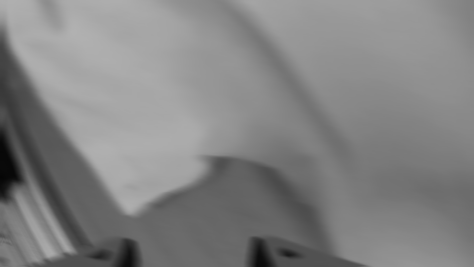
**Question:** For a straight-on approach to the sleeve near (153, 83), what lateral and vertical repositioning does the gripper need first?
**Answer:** 2.9cm to the left, then 0.2cm up

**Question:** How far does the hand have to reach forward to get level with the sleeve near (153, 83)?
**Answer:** 11.1cm

